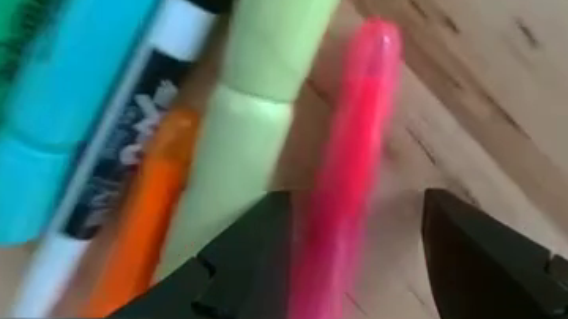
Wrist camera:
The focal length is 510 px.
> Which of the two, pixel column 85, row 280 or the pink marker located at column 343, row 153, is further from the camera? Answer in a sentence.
Pixel column 85, row 280 is the more distant one.
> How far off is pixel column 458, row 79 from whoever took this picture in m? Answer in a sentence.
It's about 0.104 m away.
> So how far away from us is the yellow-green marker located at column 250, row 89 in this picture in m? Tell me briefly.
Approximately 0.097 m.
